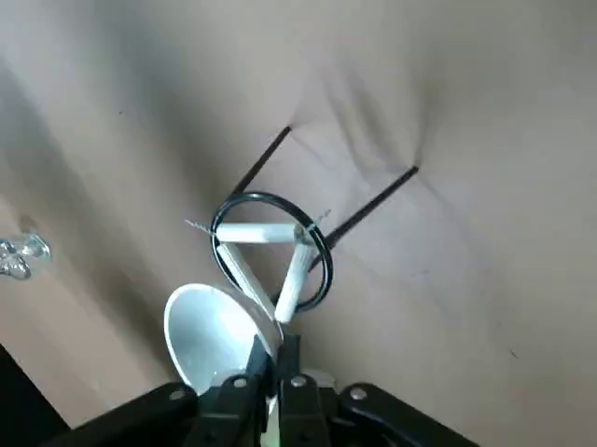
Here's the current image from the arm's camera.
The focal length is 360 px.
In this image, which is closer: the point at <434, 386> or the point at <471, 203>? Answer: The point at <471, 203>.
Checking: how far is the point at <218, 297> from my camera right now? Answer: About 6.1 inches.
Between the point at <578, 20> and the point at <456, 208>, which is at greater depth? Answer: The point at <456, 208>.
